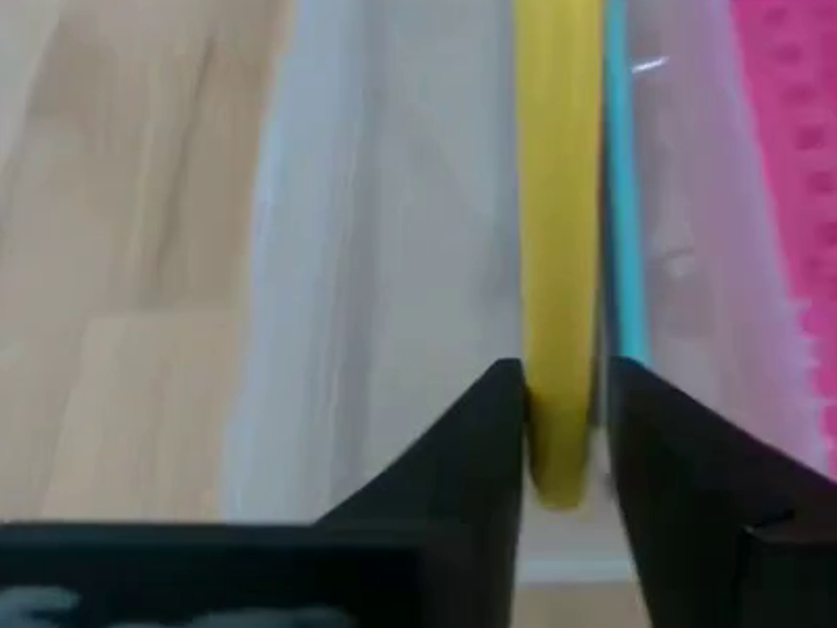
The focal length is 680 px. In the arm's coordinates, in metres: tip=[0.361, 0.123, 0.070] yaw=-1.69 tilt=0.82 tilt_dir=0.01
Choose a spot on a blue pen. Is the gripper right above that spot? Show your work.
Blue pen: at (616, 160)
Where the gripper would land: (562, 383)
Error right in the picture ≈ 0.017 m
Error up in the picture ≈ 0.089 m
Picture right, in the arm's axes = (cos(yaw), sin(yaw)) = (cos(-1.69), sin(-1.69)) = (-0.119, -0.993)
Picture up, in the arm's axes = (-sin(yaw), cos(yaw)) = (0.993, -0.119)
Move = error right × picture right + error up × picture up = 0.017 × (-0.119, -0.993) + 0.089 × (0.993, -0.119) = (0.086, -0.027) m
New position = tip + move = (0.361, 0.123) + (0.086, -0.027) = (0.447, 0.096) m
Length of the move = √(0.086² + (-0.027)²) = 0.090 m
Lined up (within 0.02 m)? 0.090 ≥ 0.02, so no
